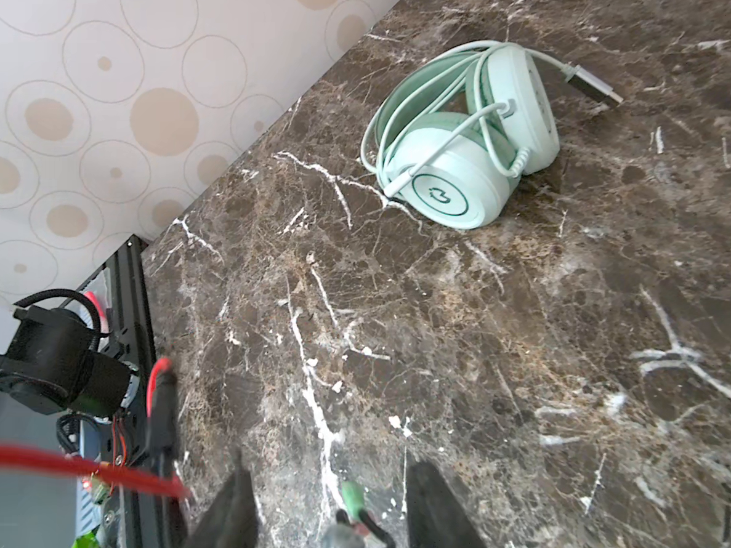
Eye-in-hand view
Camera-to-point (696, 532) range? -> 23.5 cm
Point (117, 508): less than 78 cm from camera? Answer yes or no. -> yes
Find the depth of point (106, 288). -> 65.4 cm
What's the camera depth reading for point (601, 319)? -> 30.2 cm
